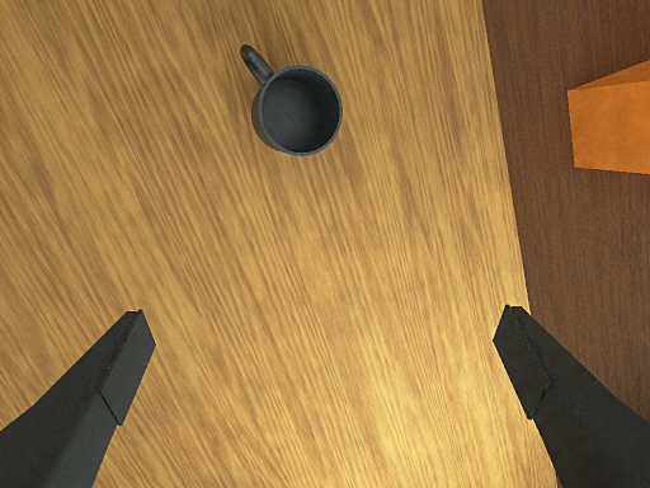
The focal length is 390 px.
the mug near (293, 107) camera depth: 42.8 centimeters
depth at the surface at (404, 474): 61.7 centimeters
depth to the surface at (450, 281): 54.5 centimeters
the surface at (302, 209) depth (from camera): 46.4 centimeters
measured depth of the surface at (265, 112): 42.2 centimeters
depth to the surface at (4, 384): 42.8 centimeters
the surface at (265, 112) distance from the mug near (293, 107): 3.1 centimeters
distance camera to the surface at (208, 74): 40.2 centimeters
